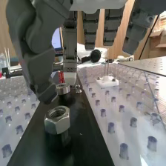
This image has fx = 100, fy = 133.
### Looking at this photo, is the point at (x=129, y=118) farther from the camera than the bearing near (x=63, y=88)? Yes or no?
no

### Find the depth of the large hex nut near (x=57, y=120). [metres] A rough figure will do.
0.07 m

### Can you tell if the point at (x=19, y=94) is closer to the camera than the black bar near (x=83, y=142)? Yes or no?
no

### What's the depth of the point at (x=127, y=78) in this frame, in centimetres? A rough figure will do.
23 cm

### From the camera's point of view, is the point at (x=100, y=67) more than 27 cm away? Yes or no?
yes

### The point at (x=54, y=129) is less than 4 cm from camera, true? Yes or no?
no

